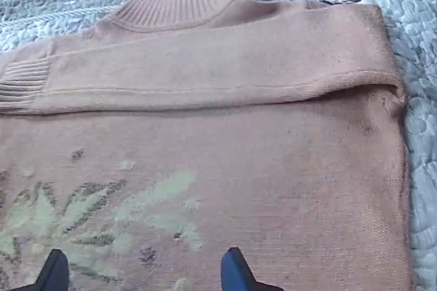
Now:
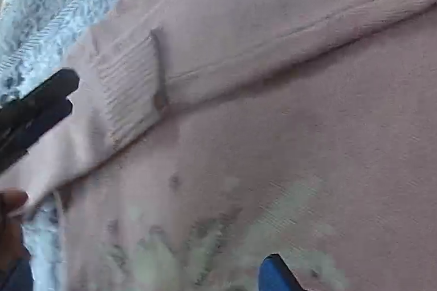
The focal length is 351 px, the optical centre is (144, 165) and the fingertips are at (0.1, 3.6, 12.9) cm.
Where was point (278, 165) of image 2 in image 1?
[169, 161]
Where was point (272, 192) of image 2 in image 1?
[158, 176]
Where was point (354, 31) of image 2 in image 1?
[252, 99]
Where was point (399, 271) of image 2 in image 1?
[244, 244]
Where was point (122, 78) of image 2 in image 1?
[64, 77]
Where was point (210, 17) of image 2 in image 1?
[156, 64]
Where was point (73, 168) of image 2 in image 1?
out of view
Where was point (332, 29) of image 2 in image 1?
[238, 95]
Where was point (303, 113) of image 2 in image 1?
[199, 136]
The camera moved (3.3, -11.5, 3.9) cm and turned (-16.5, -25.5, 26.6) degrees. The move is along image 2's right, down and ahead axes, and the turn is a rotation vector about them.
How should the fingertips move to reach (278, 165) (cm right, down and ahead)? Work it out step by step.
Same point in image 1: (169, 161)
Lens distortion: small
Without the rotation = (169, 161) rotated by (16.5, 25.5, -26.6) degrees = (312, -4)
Parallax in y = -4 − 165 = -169 px
Pixels from centre = -4 − 165 = -169 px
Depth = (focal length × move down − pixels from centre × move ahead) / parallax = (351 × (-11.5) − (-169) × 3.9) / (-169) = (-4036.5 − (-659.1)) / (-169) = -3377.4 / (-169) = 20.0 cm
Right of the camera ≈ 8.1 cm
Down from the camera ≈ 0.0 cm
From the fingertips = (right, down, depth) − fingertips = (8.1, 0.0, 20.0) − (0.1, 3.6, 12.9) = (8.0, -3.6, 7.1) cm
If I closed now, would that point be between the fingertips? no
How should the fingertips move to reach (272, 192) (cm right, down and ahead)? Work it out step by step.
Same point in image 1: (158, 176)
Lens distortion: small
Without the rotation = (158, 176) rotated by (16.5, 25.5, -26.6) degrees = (306, 20)
Parallax in y = 20 − 192 = -172 px
Pixels from centre = 20 − 165 = -145 px
Depth = (focal length × move down − pixels from centre × move ahead) / parallax = (351 × (-11.5) − (-145) × 3.9) / (-172) = (-4036.5 − (-565.5)) / (-172) = -3471 / (-172) = 20.2 cm
Right of the camera ≈ 7.7 cm
Down from the camera ≈ 1.6 cm
From the fingertips = (right, down, depth) − fingertips = (7.7, 1.6, 20.2) − (0.1, 3.6, 12.9) = (7.6, -2.0, 7.3) cm
If I closed now, would that point be between the fingertips? no
